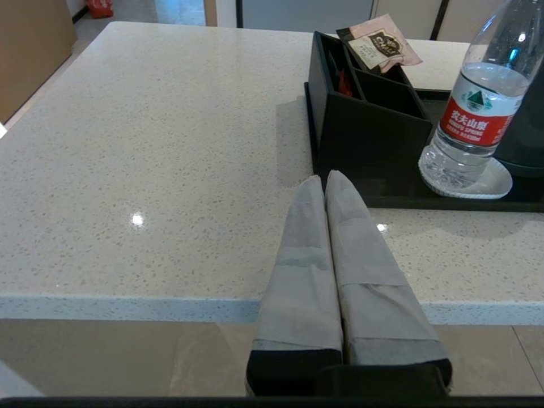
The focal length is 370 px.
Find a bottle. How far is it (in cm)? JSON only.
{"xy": [507, 50], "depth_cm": 30.6}
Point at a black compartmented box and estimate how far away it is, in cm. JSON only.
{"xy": [371, 126], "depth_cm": 37.1}
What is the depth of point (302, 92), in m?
0.546
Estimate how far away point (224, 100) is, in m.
0.516
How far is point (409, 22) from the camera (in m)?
1.863
